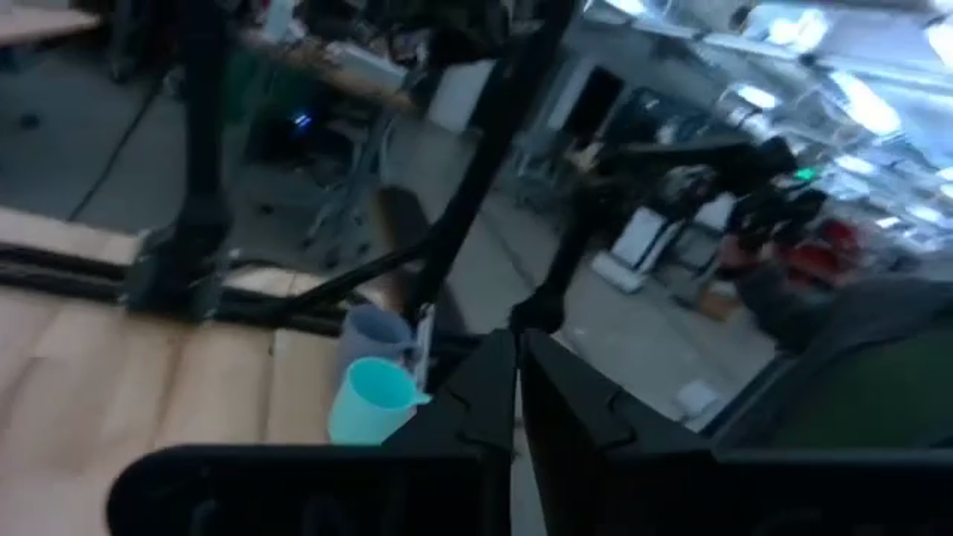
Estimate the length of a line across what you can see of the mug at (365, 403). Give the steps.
Actual size: about 11.6 cm
Opposite edges: (329, 437), (403, 370)
Apparent size = sqrt((403 - 329)^2 + (437 - 370)^2) = 100 px
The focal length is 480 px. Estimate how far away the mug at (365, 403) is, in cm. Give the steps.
Depth = focal length * actual size / apparent size = 480 * 11.6 / 100 = 55.7 cm
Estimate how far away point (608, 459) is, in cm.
5.9
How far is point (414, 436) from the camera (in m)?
0.061
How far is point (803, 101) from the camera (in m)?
4.716
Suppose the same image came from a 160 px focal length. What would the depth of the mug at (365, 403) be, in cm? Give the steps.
Depth = focal length * actual size / apparent size = 160 * 11.6 / 100 = 18.6 cm
